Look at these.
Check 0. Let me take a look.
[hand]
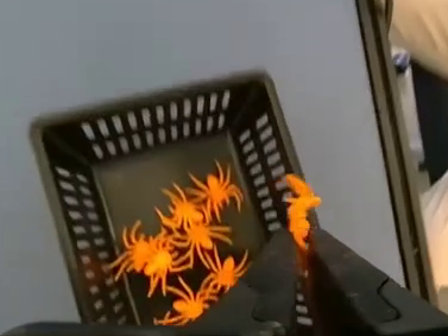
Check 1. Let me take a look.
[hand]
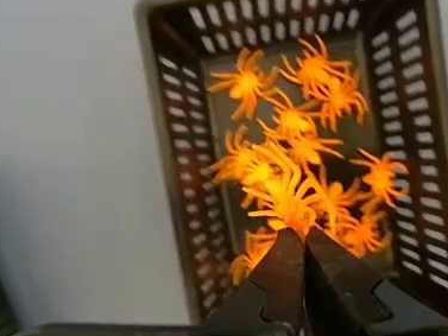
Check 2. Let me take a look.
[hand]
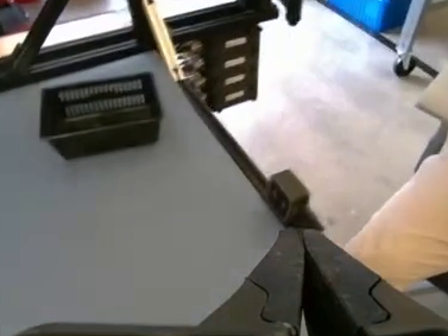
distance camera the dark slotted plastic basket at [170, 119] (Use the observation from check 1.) 15.4 cm.
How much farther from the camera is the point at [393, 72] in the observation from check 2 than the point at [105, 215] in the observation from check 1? 186.9 cm.
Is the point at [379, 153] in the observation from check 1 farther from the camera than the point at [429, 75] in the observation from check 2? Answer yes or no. No.
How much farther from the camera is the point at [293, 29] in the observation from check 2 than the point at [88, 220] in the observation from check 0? 221.5 cm.
